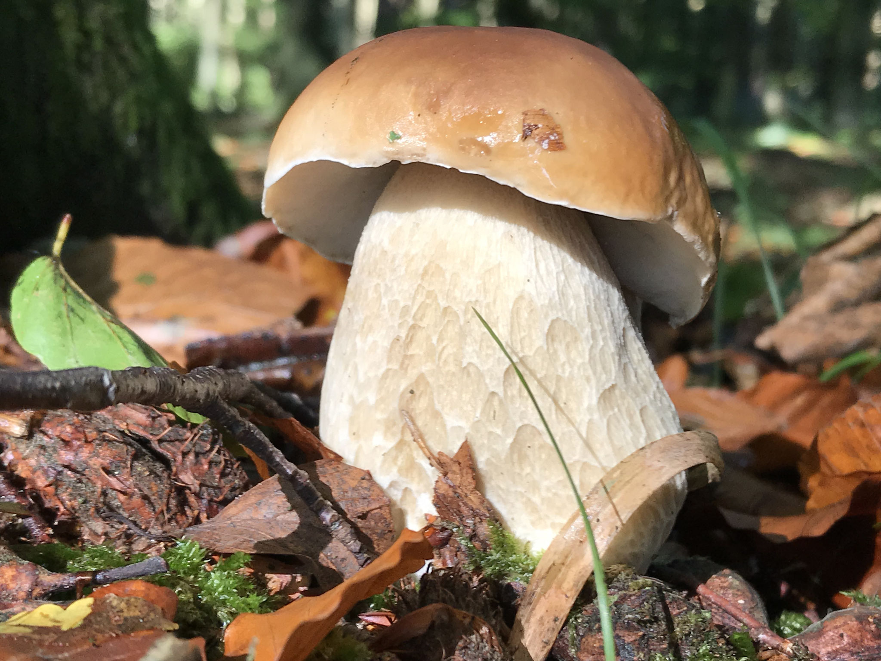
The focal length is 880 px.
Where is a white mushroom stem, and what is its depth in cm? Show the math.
Position in the image: (465, 368)
Edge pixels: (374, 209), (648, 554)
Span in the image = √((648 − 374)² + (554 − 209)²) = 441 px
True span ≈ 8.7 cm
Distance from the camera = focal length × true span ÷ span in the image = 880 × 8.7 ÷ 441 = 17.4 cm
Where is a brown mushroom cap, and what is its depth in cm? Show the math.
Position in the image: (500, 139)
Edge pixels: (291, 107), (707, 192)
Span in the image = √((707 − 291)² + (192 − 107)²) = 425 px
True span ≈ 7.7 cm
Distance from the camera = focal length × true span ÷ span in the image = 880 × 7.7 ÷ 425 = 15.9 cm
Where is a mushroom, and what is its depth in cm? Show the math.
Position in the image: (497, 242)
Edge pixels: (435, 31), (611, 560)
Span in the image = √((611 − 435)² + (560 − 31)²) = 558 px
True span ≈ 10.9 cm
Distance from the camera = focal length × true span ÷ span in the image = 880 × 10.9 ÷ 558 = 17.2 cm
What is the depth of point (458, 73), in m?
0.16
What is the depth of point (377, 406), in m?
0.18
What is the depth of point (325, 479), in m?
0.17
